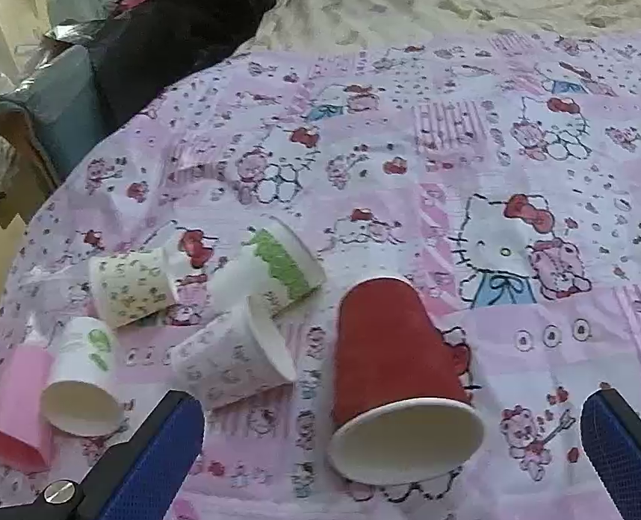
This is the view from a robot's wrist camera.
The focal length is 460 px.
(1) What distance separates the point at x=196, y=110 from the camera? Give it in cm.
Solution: 65.0cm.
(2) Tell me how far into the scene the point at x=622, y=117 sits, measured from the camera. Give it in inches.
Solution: 17.9in.
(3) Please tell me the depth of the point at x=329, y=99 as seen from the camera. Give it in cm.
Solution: 64.9cm.
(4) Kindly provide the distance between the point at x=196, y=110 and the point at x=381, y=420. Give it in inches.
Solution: 22.5in.
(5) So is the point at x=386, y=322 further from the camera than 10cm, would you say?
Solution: Yes.
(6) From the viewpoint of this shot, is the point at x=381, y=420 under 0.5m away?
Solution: Yes.
